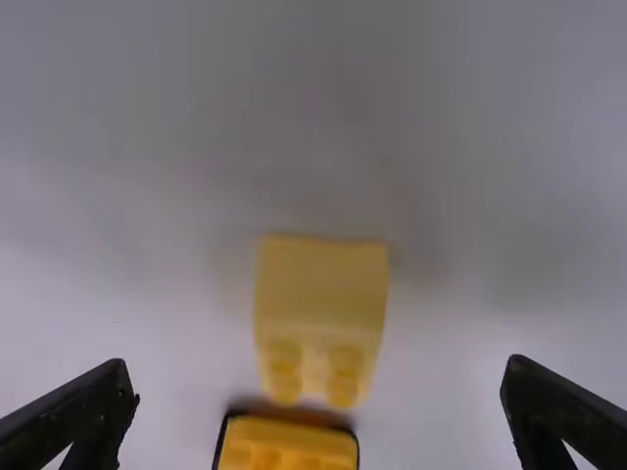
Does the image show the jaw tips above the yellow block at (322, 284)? no
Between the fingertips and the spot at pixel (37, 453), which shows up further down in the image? the spot at pixel (37, 453)
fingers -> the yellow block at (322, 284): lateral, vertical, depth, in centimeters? right: 0.1, up: 2.3, forward: 0.8
